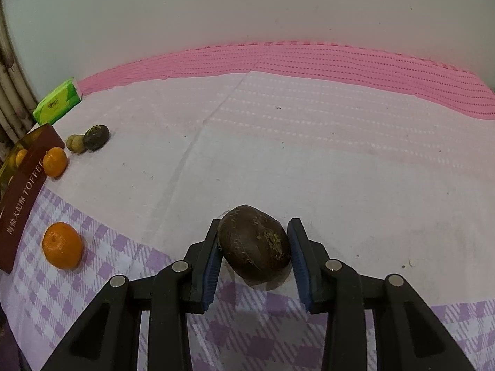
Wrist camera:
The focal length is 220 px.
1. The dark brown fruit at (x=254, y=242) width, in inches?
Probably around 1.3 in.
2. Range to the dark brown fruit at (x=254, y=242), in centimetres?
Maybe 9.2 cm.
